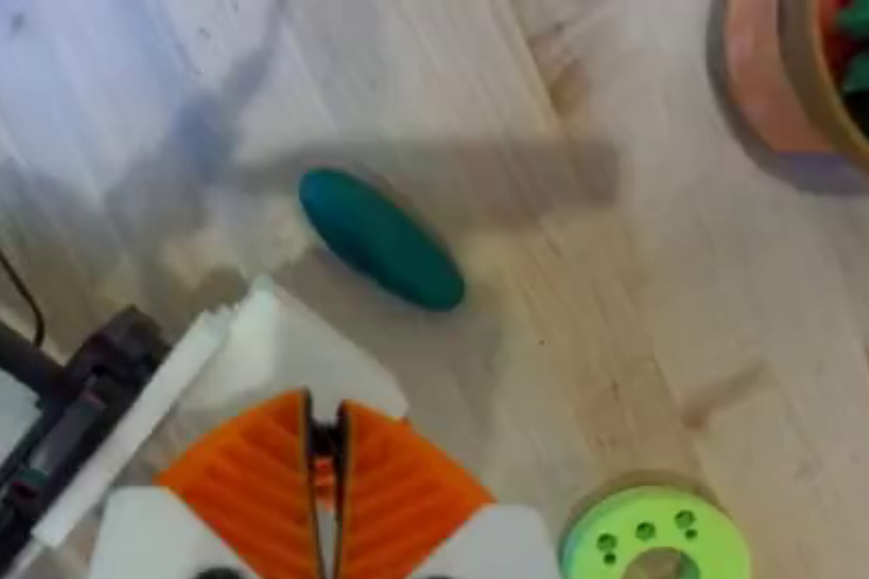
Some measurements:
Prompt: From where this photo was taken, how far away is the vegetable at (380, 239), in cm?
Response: Looks like 34.6 centimeters.

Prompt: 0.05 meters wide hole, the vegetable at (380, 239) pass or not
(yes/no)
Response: yes

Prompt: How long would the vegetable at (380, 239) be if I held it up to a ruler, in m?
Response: Around 0.091 meters, longest side.

